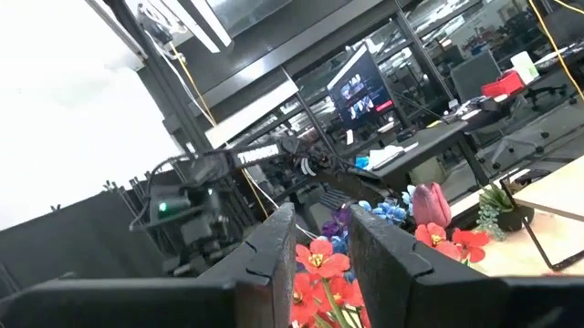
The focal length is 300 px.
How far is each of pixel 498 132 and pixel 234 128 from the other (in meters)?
3.096

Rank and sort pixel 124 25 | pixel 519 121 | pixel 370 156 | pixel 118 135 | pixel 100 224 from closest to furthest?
pixel 124 25
pixel 370 156
pixel 100 224
pixel 118 135
pixel 519 121

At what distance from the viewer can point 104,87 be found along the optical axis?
3.068m

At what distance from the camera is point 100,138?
119.16 inches

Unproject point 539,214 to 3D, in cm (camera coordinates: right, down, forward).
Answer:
(54.8, 11.7, 66.2)

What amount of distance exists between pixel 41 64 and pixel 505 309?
350.5cm

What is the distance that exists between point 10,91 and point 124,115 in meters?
0.886

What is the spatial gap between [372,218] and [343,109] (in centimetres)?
161.5

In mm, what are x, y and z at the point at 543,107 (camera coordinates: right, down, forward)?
(3055, -689, 3634)

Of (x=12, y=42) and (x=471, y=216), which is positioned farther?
(x=12, y=42)

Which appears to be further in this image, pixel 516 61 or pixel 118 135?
pixel 118 135

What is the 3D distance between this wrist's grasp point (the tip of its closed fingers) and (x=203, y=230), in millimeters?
417

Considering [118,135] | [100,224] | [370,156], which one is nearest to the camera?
[370,156]

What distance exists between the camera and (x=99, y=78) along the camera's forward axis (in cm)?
305.8

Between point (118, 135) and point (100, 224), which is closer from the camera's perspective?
point (100, 224)

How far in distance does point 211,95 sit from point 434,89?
108.25 inches

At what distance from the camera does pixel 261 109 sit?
11.419 feet

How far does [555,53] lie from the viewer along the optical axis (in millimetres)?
2427

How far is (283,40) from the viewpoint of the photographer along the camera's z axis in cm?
335.3

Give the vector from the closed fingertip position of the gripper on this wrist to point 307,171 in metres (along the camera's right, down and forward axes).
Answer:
(0.011, 0.002, 0.601)

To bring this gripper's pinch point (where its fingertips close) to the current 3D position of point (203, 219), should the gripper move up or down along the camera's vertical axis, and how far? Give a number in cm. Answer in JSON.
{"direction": "down", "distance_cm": 7.5}

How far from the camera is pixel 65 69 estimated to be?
2763mm

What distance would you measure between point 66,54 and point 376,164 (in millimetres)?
2938

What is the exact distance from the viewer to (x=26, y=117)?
2.645 m

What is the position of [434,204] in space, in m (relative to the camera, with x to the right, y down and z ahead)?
(0.135, 0.041, 0.290)

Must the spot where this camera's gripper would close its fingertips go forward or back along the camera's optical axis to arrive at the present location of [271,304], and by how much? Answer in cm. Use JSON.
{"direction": "back", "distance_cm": 5.0}

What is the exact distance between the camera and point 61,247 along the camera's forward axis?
1808 mm
